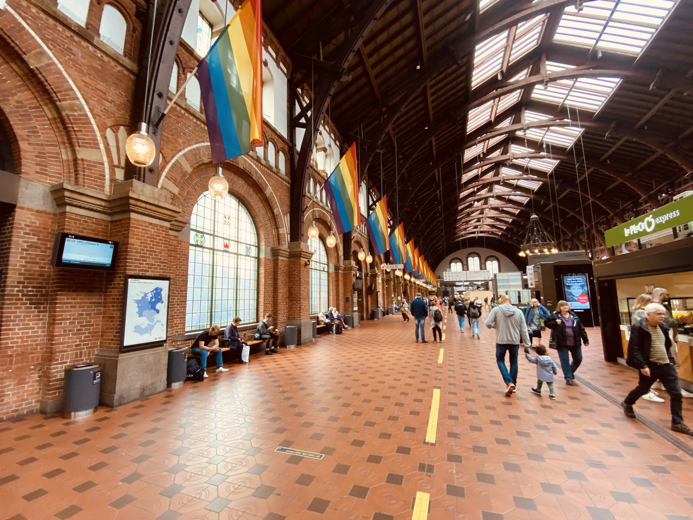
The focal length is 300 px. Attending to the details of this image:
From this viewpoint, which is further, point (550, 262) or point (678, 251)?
point (550, 262)

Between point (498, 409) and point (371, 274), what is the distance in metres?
17.5

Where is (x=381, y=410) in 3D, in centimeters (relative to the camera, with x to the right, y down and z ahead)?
(52, 224, 443)

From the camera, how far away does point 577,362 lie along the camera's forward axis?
18.5 ft

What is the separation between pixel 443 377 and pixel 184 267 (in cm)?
635

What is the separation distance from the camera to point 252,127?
5.78 m

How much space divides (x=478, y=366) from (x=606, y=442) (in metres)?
3.73

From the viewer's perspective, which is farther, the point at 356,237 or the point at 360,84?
the point at 356,237

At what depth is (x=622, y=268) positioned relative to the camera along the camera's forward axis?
6.50 meters

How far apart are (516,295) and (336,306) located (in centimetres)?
2121

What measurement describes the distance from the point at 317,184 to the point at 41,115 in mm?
9742

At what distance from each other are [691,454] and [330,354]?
23.1ft

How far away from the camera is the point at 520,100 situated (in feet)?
67.7

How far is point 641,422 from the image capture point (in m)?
3.87

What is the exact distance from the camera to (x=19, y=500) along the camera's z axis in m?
2.50

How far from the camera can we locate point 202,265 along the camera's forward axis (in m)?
7.97

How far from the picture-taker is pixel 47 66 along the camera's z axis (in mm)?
4602

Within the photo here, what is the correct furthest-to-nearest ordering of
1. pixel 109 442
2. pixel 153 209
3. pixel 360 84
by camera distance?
pixel 360 84 > pixel 153 209 > pixel 109 442

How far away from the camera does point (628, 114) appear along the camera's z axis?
16.8 meters

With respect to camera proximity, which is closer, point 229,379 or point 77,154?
point 77,154

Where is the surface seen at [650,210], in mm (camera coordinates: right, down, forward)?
(24248, -3978, 23641)

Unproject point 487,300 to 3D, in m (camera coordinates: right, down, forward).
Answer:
(17.38, 5.03, 36.56)

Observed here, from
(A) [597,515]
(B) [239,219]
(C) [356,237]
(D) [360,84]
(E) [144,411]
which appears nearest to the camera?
(A) [597,515]
